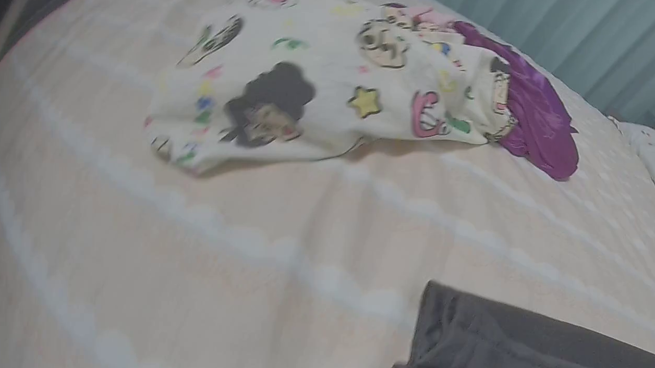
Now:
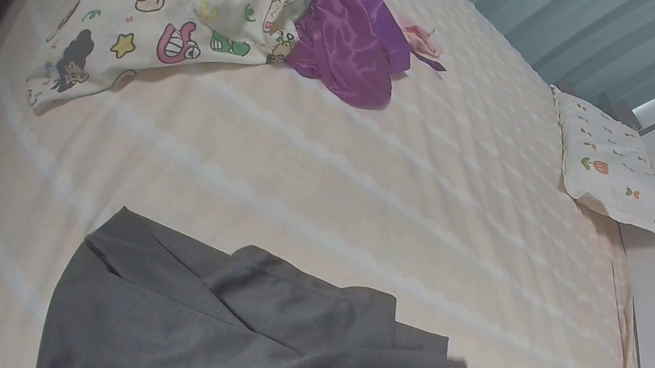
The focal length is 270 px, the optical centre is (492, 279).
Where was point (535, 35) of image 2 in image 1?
[578, 69]
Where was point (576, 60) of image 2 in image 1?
[617, 86]
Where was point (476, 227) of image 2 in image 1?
out of view
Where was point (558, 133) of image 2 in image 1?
[640, 164]
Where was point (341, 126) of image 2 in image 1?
[564, 201]
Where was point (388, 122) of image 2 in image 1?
[579, 191]
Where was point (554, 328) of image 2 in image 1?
out of view
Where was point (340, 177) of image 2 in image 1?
[590, 247]
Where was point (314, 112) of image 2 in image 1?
[544, 190]
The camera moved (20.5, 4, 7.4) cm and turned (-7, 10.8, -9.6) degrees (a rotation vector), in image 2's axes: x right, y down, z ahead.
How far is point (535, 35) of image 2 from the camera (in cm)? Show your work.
Same point in image 1: (578, 69)
Lens distortion: too large to triangulate
Depth by eye: about 104.2 cm
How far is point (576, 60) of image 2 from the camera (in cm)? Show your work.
Same point in image 1: (617, 86)
Lens distortion: too large to triangulate
Depth by eye: about 112.6 cm
